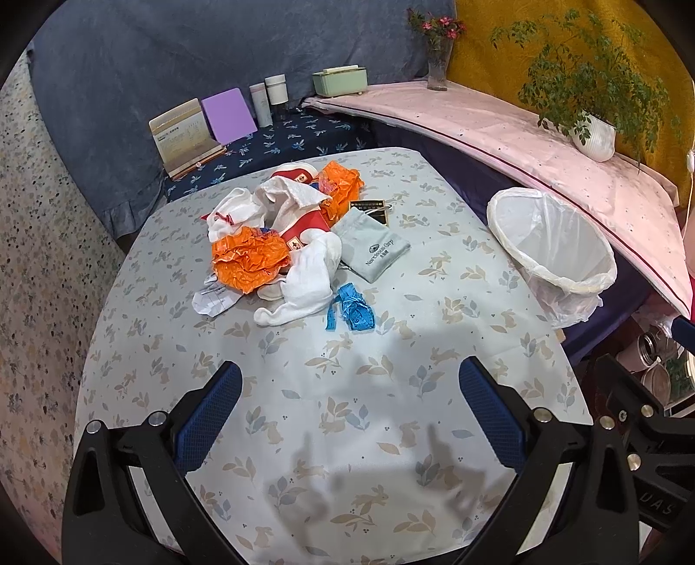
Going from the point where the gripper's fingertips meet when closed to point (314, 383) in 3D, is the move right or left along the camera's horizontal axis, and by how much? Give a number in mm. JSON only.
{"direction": "left", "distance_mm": 32}

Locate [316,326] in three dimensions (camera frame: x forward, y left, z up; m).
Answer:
(0.281, 0.033, -0.047)

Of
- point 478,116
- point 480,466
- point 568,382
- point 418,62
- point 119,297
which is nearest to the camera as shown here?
point 480,466

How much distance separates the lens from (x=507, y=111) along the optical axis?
72.3 cm

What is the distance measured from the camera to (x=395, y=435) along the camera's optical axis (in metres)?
0.20

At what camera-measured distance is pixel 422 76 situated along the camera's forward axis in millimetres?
1063

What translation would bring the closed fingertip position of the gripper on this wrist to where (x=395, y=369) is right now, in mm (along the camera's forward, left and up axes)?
(110, -45, -48)

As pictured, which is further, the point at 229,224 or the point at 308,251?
the point at 229,224

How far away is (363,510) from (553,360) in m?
0.24

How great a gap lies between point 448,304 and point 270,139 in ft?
2.63

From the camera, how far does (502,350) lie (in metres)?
0.23

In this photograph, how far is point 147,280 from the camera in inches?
14.38

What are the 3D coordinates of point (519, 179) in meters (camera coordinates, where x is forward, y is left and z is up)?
(0.436, -0.350, 0.209)

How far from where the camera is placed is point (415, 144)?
78.0cm

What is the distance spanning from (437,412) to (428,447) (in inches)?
1.29

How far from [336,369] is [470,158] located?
26.29 inches

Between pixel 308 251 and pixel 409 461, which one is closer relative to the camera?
pixel 409 461

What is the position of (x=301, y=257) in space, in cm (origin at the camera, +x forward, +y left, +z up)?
(27.6, 4.9, 2.5)

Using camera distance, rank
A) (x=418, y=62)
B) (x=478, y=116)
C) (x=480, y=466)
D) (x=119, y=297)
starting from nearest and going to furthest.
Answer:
(x=480, y=466)
(x=119, y=297)
(x=478, y=116)
(x=418, y=62)

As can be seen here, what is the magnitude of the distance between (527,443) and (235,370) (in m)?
0.11

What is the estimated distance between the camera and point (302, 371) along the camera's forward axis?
0.818 ft

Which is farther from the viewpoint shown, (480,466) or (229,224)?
(229,224)

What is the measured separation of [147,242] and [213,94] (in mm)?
712

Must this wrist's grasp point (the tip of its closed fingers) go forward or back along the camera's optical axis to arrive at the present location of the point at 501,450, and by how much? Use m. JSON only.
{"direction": "back", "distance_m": 0.065}

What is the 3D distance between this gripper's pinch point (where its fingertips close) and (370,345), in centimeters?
13.5

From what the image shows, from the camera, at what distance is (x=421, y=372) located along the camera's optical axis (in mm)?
236

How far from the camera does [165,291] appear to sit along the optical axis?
34.1cm
